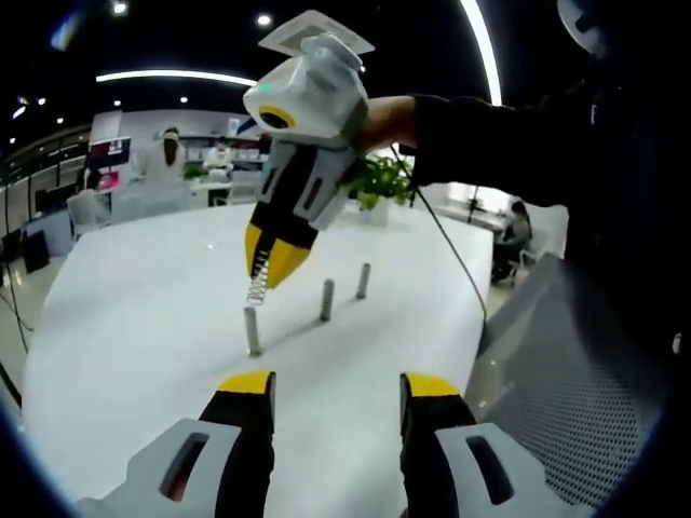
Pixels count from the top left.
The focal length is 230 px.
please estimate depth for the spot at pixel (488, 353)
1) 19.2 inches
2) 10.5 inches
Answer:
2)
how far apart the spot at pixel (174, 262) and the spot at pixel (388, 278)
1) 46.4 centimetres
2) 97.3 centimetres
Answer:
1)
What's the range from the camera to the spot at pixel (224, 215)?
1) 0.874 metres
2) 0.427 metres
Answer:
1)
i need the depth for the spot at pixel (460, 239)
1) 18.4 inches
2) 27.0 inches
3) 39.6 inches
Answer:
3)
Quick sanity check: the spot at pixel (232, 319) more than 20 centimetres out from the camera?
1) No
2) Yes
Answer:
2)
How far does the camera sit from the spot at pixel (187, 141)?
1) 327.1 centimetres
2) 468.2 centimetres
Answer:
1)
